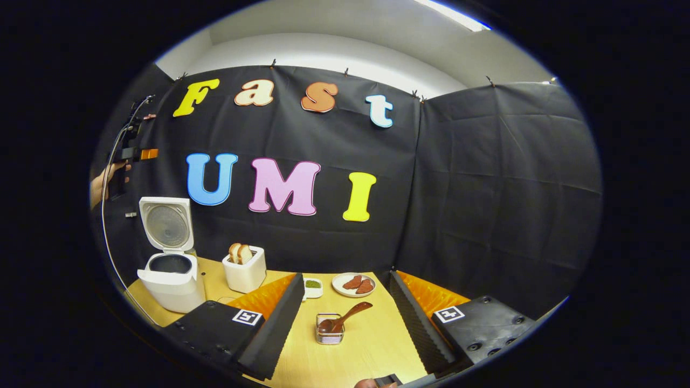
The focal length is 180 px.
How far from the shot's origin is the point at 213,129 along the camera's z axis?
2.276 ft

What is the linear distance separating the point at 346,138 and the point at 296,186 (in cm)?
42.4

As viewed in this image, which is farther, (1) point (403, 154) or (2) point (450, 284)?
(1) point (403, 154)

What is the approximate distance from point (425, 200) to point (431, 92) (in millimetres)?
1329

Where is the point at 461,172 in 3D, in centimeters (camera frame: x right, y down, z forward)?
(63.6, -15.5, 79.3)

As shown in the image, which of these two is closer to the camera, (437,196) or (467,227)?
(467,227)

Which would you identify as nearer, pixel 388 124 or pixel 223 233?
pixel 223 233

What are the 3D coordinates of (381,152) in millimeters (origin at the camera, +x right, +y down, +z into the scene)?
(221, -312, 1018)

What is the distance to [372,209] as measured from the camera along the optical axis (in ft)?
3.274

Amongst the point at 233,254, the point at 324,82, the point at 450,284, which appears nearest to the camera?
the point at 233,254

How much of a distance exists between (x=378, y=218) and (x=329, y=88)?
0.998 meters

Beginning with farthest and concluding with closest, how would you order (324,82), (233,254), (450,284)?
(324,82) > (450,284) > (233,254)

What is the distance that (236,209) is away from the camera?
0.792 meters

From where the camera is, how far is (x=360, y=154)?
975mm

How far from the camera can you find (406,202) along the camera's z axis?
107.5 centimetres

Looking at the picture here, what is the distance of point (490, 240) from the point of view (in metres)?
0.566

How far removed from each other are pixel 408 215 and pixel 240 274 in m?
1.001

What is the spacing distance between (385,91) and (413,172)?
727 mm

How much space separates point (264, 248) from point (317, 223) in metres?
0.337

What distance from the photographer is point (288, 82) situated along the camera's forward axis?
0.815m

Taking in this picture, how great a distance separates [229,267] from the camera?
0.484m

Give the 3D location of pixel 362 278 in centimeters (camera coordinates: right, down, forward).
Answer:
(7.8, 43.7, 72.9)

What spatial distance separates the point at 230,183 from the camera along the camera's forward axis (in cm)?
77.2
